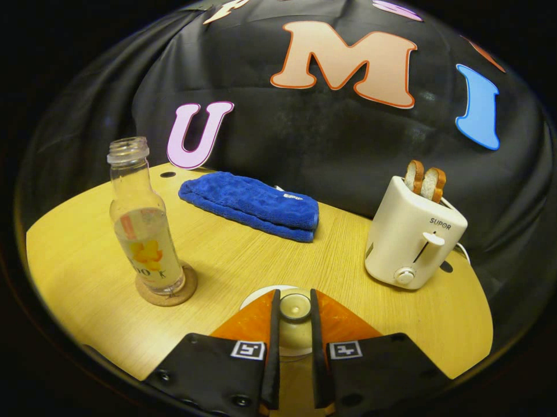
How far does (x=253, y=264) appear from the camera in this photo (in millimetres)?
282

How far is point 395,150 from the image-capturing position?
0.389m

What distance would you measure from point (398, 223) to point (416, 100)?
386 mm

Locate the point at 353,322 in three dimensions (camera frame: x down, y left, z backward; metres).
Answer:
(0.081, -0.044, -0.088)

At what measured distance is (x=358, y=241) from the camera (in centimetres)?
38.1

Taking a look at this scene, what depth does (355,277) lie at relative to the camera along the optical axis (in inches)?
10.81

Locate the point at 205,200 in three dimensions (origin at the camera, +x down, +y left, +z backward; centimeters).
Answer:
(-2.3, 17.3, -41.9)

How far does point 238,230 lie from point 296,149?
0.323 meters

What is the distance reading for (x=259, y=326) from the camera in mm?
91

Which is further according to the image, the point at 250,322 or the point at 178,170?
the point at 178,170

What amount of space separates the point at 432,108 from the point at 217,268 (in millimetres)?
620

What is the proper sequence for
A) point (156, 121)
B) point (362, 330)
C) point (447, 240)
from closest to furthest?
point (362, 330) → point (447, 240) → point (156, 121)

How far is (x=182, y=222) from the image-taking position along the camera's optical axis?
35.7 centimetres

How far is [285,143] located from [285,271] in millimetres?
418

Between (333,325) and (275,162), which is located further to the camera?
(275,162)

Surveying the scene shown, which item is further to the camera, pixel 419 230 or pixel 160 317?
pixel 419 230

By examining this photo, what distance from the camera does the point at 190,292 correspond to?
0.204 metres

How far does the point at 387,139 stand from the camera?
1.270 feet

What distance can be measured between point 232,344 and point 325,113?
1.773 feet

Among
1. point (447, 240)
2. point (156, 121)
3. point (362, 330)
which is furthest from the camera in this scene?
point (156, 121)

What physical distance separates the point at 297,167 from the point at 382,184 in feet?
0.829

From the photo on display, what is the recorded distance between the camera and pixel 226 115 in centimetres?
57.4

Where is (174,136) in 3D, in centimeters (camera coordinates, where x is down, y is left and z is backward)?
(-34.7, 44.8, -64.8)
